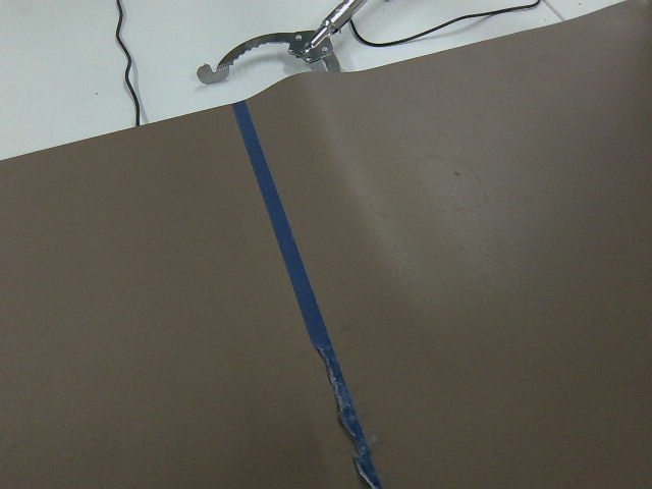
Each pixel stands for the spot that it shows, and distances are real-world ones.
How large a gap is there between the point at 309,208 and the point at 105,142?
0.158m

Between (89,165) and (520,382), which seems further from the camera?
(89,165)

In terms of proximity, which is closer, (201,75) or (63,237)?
(63,237)

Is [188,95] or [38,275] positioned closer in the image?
[38,275]

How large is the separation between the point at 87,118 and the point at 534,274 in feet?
1.497

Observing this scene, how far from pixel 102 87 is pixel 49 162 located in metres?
0.230

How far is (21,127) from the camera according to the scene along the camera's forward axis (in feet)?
1.605

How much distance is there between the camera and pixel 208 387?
0.246 metres

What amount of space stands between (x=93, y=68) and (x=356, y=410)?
49.7cm

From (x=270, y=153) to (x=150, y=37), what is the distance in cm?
34.6

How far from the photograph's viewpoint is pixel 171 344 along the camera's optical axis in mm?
259

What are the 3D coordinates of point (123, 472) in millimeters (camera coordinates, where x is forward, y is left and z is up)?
(226, 97, -108)

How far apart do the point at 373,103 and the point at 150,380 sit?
23.9cm

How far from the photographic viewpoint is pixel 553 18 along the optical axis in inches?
22.47

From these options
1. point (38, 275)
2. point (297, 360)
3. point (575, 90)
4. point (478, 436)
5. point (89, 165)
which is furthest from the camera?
point (575, 90)

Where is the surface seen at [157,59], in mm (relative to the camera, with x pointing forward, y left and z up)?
(541, 193, 215)

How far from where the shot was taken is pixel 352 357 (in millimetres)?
252

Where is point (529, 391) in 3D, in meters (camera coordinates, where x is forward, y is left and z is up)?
(0.240, -0.103, -0.073)

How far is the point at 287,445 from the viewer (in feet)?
0.756

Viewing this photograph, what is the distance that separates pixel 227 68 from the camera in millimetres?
513

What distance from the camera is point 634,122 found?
0.333 m

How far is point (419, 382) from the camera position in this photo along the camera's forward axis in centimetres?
24.4

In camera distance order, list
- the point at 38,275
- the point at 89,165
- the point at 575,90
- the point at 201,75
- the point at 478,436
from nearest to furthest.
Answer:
1. the point at 478,436
2. the point at 38,275
3. the point at 89,165
4. the point at 575,90
5. the point at 201,75
